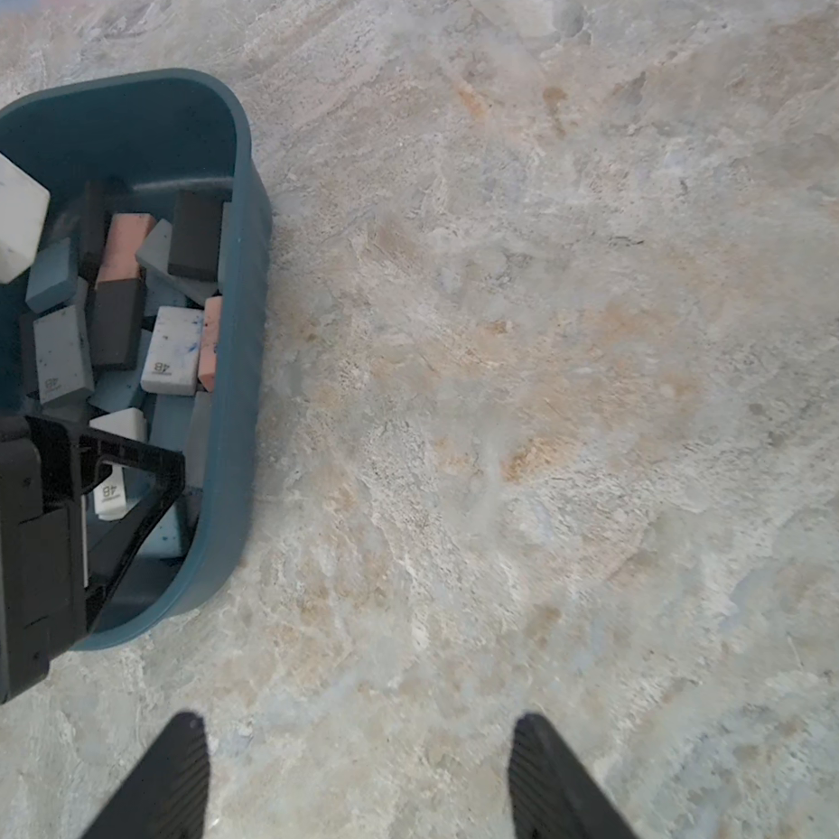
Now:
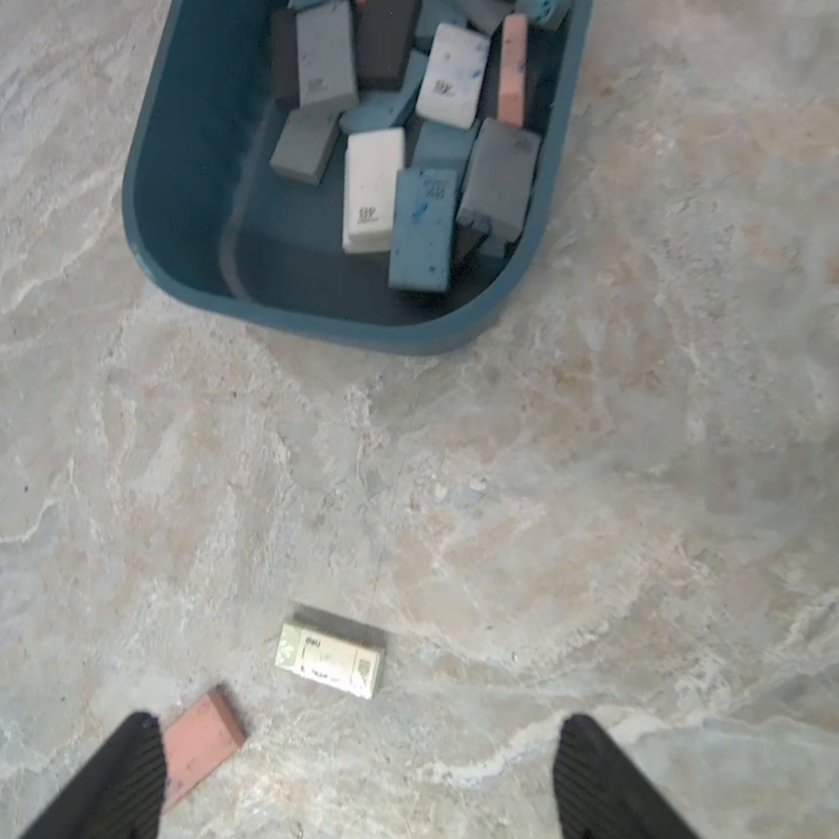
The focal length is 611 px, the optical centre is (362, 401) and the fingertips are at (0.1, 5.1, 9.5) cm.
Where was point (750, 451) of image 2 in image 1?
[467, 649]
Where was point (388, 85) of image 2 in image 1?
[123, 367]
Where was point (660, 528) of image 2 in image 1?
[404, 742]
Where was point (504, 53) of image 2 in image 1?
[205, 334]
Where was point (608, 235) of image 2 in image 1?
[327, 465]
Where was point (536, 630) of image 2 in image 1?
out of view
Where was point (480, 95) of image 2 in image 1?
[196, 368]
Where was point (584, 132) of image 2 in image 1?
[297, 375]
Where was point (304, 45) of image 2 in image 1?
[41, 350]
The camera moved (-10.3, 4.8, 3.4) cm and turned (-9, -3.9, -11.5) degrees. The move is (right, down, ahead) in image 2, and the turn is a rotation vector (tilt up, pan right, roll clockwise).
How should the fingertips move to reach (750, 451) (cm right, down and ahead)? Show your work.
Match in image 1: (467, 649)
Lens distortion: small
With the camera's turn undone = (467, 649) rotated by (9, 3.9, 11.5) degrees = (463, 565)
Parallax in x = 463 - 750 = -287 px
Pixels from centre = 463 - 362 = 101 px
Depth = (focal length × move right - pixels from centre × move ahead) / parallax = (611 × (-10.3) - 101 × 3.4) / (-287) = (-6293.3 - 343.4) / (-287) = -6636.7 / (-287) = 23.1 cm
Right of the camera ≈ 14.8 cm
Down from the camera ≈ 1.8 cm
From the fingertips = (right, down, depth) - fingertips = (14.8, 1.8, 23.1) - (0.1, 5.1, 9.5) = (14.7, -3.3, 13.6) cm
Between the fingers? no
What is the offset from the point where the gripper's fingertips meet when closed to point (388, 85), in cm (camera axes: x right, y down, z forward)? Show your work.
Match in image 1: (123, 367)
Lens distortion: small
With the camera's turn undone = (123, 367) rotated by (9, 3.9, 11.5) degrees = (185, 228)
Parallax in x = 185 - 388 = -203 px
Pixels from centre = 185 - 362 = -177 px
Depth = (focal length × move right - pixels from centre × move ahead) / parallax = (611 × (-10.3) - (-177) × 3.4) / (-203) = (-6293.3 - (-601.8)) / (-203) = -5691.5 / (-203) = 28.0 cm
Right of the camera ≈ 1.2 cm
Down from the camera ≈ -13.6 cm
From the fingertips = (right, down, depth) - fingertips = (1.2, -13.6, 28.0) - (0.1, 5.1, 9.5) = (1.1, -18.7, 18.5) cm
Between the fingers? no
